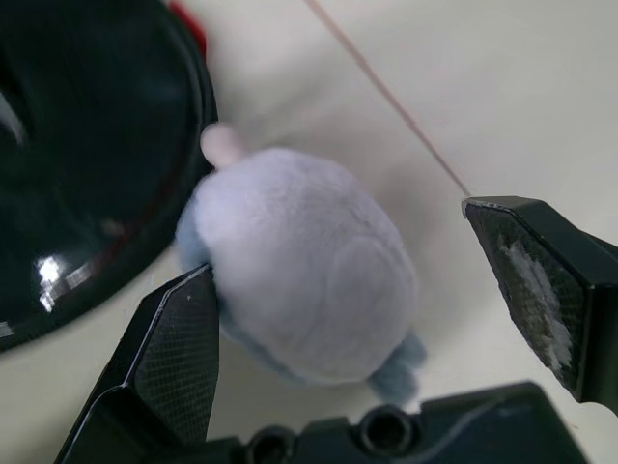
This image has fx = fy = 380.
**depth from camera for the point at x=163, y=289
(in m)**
0.081

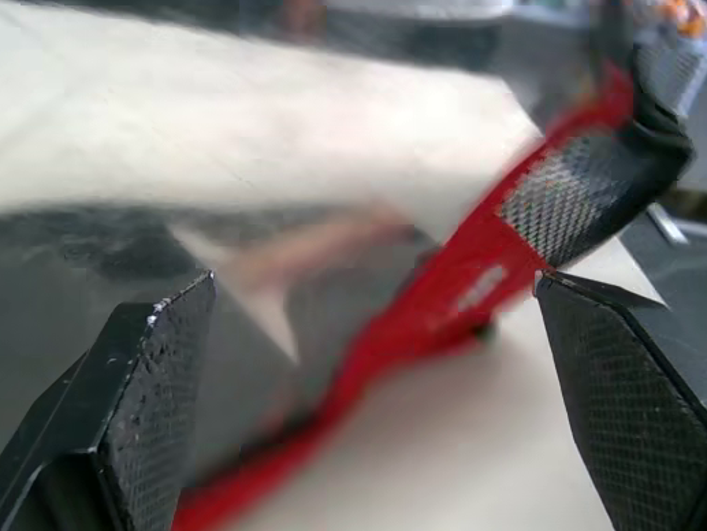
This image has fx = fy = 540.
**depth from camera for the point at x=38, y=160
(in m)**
0.291

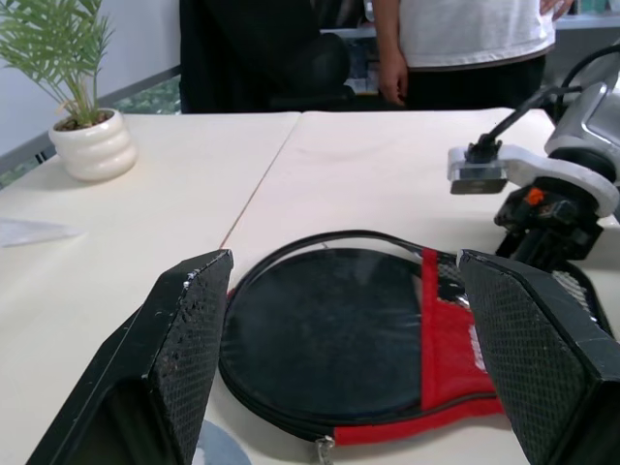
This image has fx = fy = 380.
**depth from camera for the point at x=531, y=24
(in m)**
0.831

